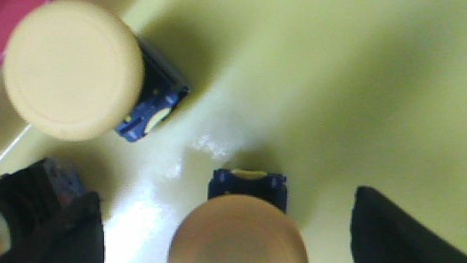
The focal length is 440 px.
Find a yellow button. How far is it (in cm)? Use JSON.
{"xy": [74, 69], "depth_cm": 12.1}
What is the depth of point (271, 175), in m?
0.15
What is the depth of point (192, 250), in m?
0.12
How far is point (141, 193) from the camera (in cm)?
19.6
